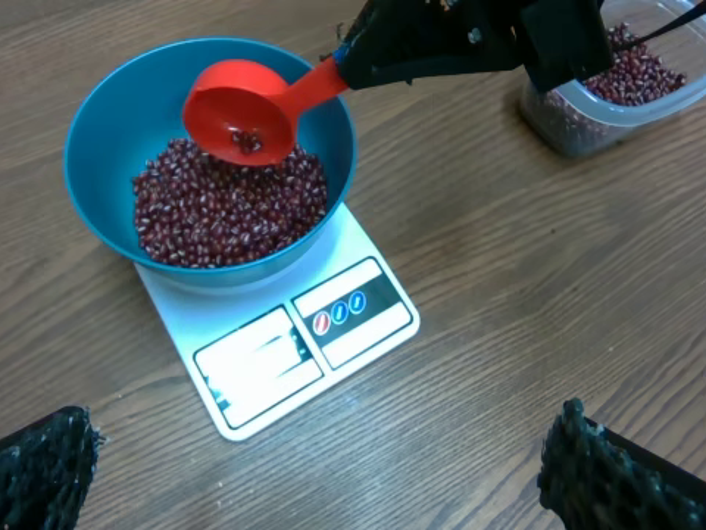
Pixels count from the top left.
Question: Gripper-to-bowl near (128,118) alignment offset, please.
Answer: Left by 0.131 m and up by 0.021 m.

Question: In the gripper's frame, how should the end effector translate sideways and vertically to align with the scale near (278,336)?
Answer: Left by 0.032 m and down by 0.108 m.

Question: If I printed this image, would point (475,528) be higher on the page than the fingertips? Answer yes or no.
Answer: No.

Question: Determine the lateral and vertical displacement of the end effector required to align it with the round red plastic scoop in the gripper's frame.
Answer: Left by 0.045 m and up by 0.039 m.

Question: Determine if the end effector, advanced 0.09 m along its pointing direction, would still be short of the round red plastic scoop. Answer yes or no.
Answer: Yes.

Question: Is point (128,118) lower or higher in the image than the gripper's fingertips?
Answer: Higher.

